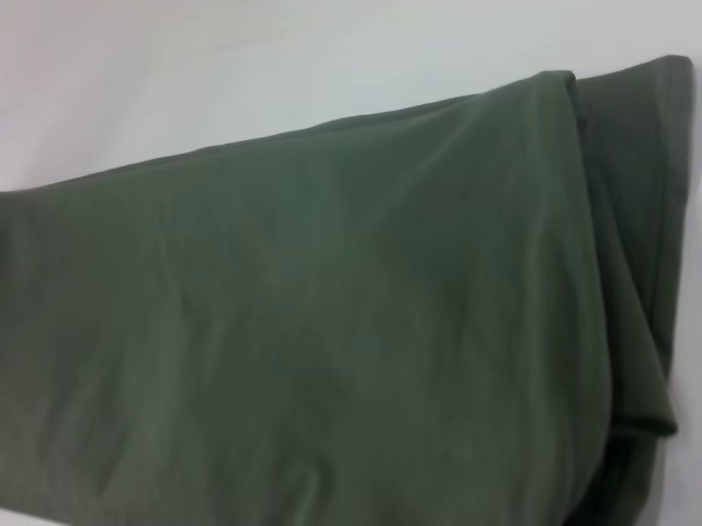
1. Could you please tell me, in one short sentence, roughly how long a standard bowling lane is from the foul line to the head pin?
It is about 18.3 metres, or 60 feet, from the foul line to the head pin.
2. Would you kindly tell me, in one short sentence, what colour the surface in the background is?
The surface in the background is white or very pale grey.
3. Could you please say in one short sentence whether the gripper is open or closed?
The gripper isn't visible in this photo, so I can't tell whether it is open or closed.
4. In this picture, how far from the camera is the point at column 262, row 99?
about 43.7 centimeters
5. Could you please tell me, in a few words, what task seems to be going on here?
Possibly folding or handling cloth.
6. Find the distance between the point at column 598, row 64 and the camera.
about 30.8 centimeters
